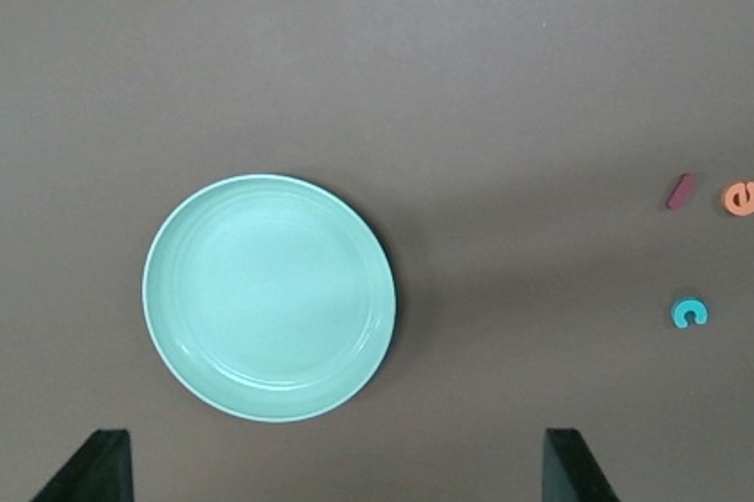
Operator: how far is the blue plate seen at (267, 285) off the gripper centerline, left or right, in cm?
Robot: left 8.3 centimetres
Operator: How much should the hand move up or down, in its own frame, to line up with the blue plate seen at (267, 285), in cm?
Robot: down 5.5 centimetres
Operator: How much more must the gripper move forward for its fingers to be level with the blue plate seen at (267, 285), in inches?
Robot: 15.2 inches
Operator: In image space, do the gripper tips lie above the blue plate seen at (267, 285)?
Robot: no
